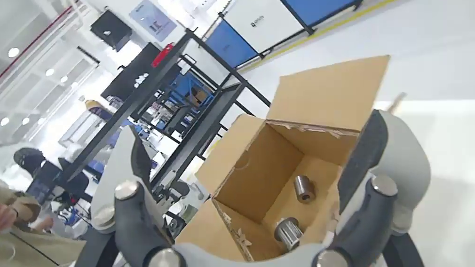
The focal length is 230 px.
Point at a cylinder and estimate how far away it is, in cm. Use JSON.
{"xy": [304, 189], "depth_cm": 51.0}
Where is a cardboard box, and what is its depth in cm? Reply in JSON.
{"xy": [309, 132], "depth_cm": 44.5}
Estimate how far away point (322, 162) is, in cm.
55.6
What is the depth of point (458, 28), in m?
1.257
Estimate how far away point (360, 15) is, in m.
2.347
